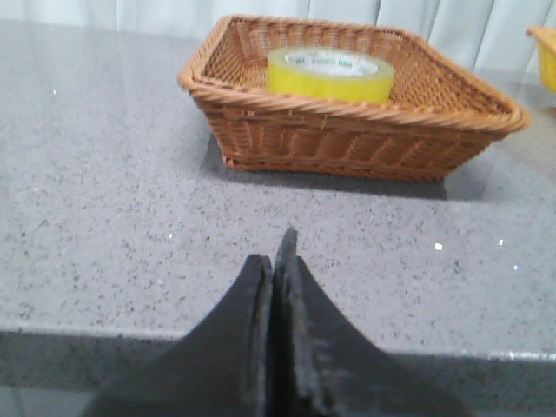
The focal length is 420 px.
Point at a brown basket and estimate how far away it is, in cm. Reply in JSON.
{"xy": [443, 115], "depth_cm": 26.9}
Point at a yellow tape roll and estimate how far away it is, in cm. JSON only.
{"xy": [298, 77], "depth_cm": 33.4}
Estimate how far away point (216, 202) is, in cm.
27.7
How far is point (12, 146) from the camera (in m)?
0.32
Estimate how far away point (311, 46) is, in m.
0.56
